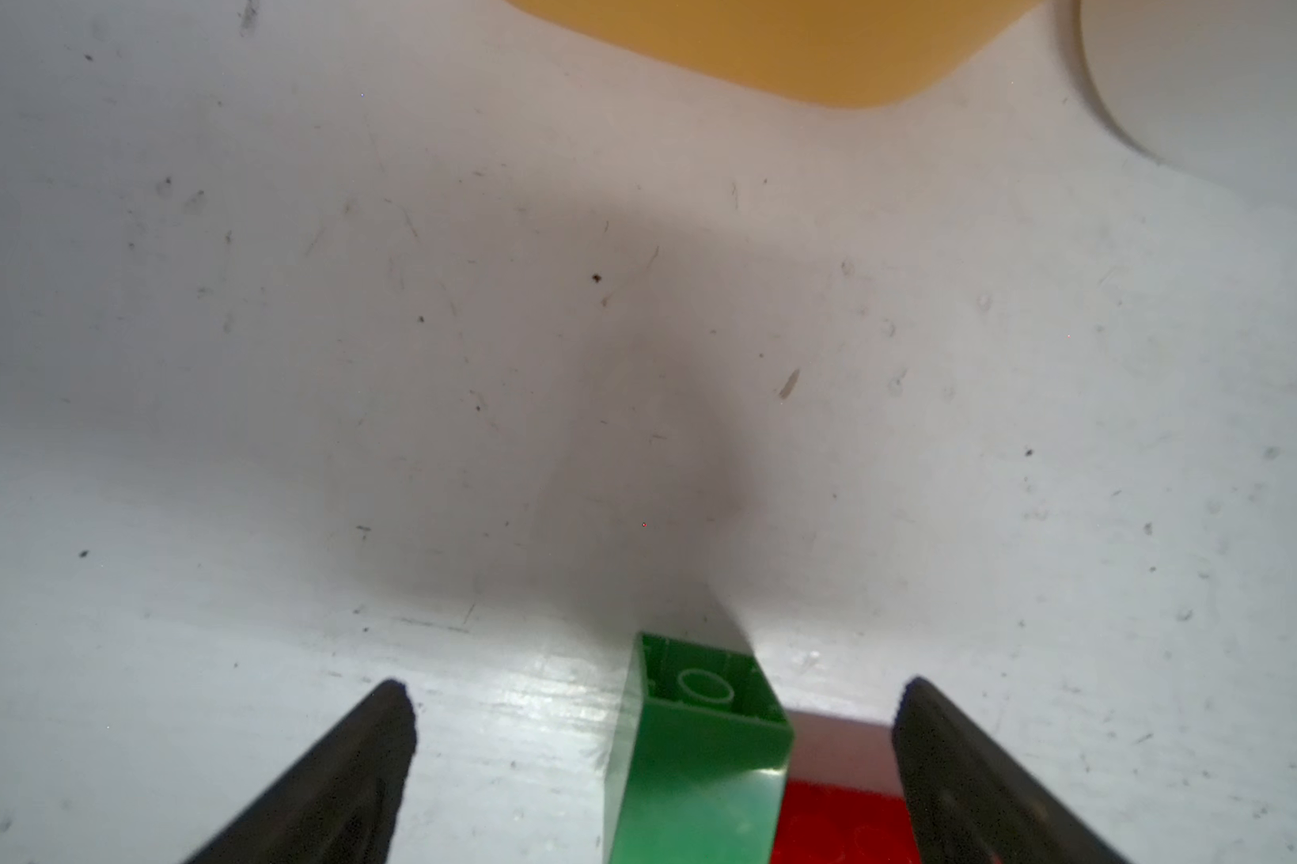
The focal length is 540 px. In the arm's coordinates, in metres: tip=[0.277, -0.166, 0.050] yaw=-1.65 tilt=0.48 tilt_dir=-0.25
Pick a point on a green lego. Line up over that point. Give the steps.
Green lego: pixel (703, 741)
Going straight down, the gripper lands at: (630, 613)
Error right in the picture ≈ 0.012 m
Error up in the picture ≈ -0.012 m
Picture right, in the arm's axes = (cos(yaw), sin(yaw)) = (cos(-1.65), sin(-1.65)) = (-0.079, -0.997)
Picture up, in the arm's axes = (-sin(yaw), cos(yaw)) = (0.997, -0.079)
Move = error right · picture right + error up · picture up = 0.012 · (-0.079, -0.997) + (-0.012) · (0.997, -0.079) = (-0.013, -0.011) m
New position = tip + move = (0.277, -0.166) + (-0.013, -0.011) = (0.264, -0.177) m
Length of the move = √((-0.013)² + (-0.011)²) = 0.017 m
Lined up already (within 0.02 m)? 0.017 < 0.02, so yes
